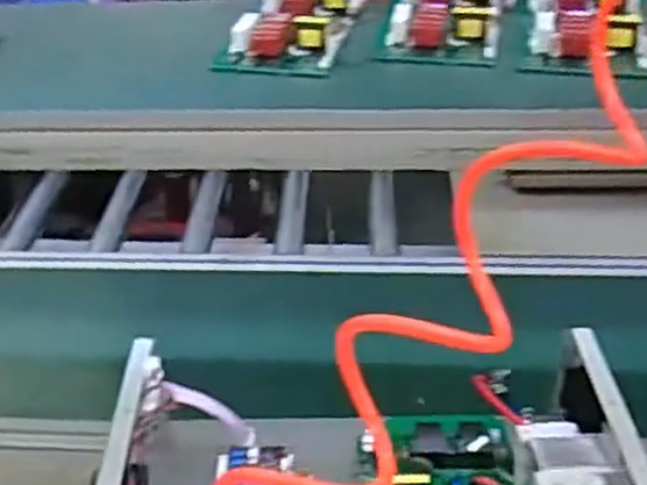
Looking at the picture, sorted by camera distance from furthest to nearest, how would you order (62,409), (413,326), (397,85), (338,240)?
(338,240) > (62,409) > (397,85) > (413,326)

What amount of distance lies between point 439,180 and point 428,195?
1.22 inches

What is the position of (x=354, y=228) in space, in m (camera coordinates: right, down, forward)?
(0.063, -0.029, 1.716)

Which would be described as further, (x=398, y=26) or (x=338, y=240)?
(x=338, y=240)

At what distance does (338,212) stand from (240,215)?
46.5cm

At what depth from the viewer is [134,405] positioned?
608 millimetres

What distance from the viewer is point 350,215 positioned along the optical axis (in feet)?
5.620

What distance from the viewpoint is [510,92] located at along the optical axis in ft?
2.632

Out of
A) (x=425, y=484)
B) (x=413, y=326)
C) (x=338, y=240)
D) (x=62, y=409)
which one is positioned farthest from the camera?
(x=338, y=240)

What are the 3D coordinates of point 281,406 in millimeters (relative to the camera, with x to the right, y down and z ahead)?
(-50, 191, 971)

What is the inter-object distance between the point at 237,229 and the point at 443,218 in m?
0.803

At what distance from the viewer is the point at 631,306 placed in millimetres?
1022

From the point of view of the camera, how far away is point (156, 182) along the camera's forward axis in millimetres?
2165

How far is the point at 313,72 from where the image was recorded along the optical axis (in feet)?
2.621

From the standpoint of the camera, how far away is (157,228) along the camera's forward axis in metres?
2.181

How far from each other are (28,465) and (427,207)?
779mm

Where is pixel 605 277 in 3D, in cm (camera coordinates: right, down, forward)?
(33.9, 4.2, 102.6)

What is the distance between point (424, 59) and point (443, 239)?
61.7 centimetres

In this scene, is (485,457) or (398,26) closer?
(485,457)

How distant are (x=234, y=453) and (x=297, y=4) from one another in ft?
1.659

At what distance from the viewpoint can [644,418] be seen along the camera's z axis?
1.025 metres

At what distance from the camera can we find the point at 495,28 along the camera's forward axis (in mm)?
836

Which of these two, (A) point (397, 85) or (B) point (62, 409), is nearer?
(A) point (397, 85)
